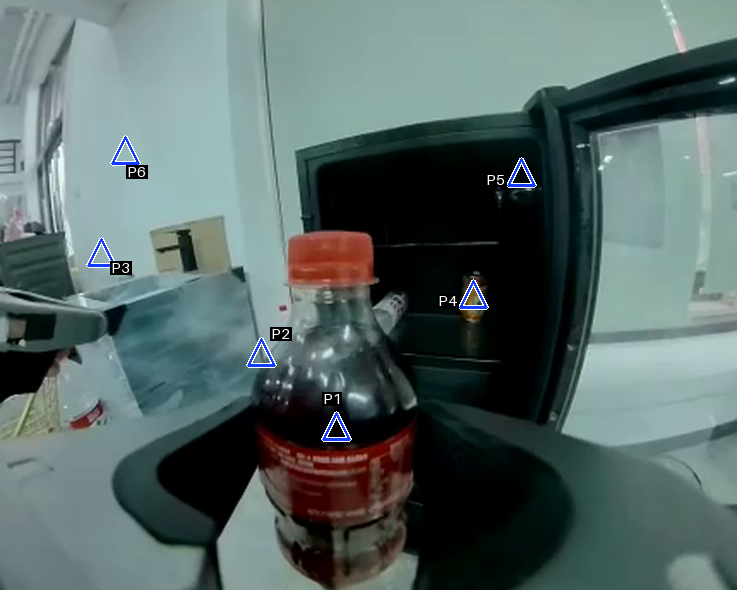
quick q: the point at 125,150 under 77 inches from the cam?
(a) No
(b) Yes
b
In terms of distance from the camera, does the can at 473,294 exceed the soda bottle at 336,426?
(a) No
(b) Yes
b
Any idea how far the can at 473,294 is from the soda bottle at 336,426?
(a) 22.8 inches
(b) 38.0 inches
a
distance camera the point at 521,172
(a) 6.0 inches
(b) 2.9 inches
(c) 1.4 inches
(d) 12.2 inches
d
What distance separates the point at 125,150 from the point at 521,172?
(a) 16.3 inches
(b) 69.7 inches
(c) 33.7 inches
b
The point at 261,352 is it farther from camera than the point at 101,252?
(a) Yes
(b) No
b
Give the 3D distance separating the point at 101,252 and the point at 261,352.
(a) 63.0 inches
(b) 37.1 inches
a
